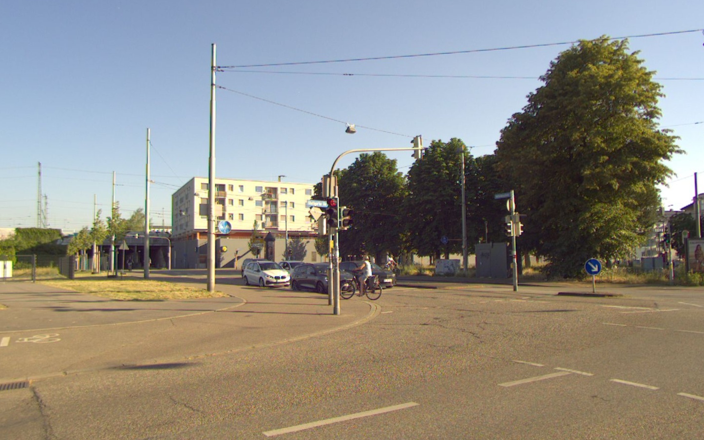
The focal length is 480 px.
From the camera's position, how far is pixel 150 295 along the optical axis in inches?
675

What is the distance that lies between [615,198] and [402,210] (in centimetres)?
2225

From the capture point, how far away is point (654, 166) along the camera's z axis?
3266 cm

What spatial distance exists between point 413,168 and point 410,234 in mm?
11750

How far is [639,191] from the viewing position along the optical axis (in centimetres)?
3691

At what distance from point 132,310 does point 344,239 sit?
4882 centimetres

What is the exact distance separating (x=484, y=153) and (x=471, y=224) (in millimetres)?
7159

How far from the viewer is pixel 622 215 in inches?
1451

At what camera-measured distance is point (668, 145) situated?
103ft

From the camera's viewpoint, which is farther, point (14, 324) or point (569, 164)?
point (569, 164)

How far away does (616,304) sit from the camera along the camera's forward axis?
13.6 meters

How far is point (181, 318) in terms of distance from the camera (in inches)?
457

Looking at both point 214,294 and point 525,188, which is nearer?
point 214,294

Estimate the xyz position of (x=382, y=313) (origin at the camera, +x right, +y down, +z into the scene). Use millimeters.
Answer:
(813, 2435, 13127)

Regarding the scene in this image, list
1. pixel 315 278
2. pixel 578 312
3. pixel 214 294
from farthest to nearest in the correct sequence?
pixel 315 278, pixel 214 294, pixel 578 312

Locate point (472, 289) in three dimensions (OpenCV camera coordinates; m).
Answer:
(4.84, 2.73, 20.02)

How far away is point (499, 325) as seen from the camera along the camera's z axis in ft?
33.9

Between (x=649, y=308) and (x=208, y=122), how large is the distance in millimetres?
17214

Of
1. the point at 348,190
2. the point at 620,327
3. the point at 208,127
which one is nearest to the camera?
the point at 620,327

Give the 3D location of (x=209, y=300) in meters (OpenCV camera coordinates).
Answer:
(-4.77, 2.57, 15.77)

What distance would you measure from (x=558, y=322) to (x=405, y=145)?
9.69m

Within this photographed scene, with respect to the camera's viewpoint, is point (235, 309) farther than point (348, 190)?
No

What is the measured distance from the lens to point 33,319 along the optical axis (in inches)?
435
